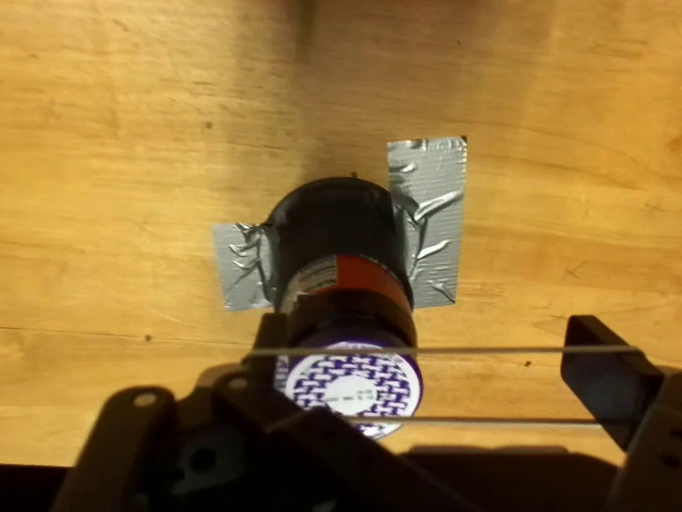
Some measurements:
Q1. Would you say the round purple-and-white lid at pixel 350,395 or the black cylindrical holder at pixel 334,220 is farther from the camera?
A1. The black cylindrical holder.

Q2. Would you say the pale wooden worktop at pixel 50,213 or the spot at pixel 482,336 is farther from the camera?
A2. The spot at pixel 482,336.

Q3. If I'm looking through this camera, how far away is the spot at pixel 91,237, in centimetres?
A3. It's about 34.1 centimetres away.

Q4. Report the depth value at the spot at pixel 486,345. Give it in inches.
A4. The camera is 15.9 inches from the spot at pixel 486,345.

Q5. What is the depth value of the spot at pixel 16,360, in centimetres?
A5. I'd say 38.7 centimetres.

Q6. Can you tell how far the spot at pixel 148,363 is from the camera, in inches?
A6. Its depth is about 15.6 inches.

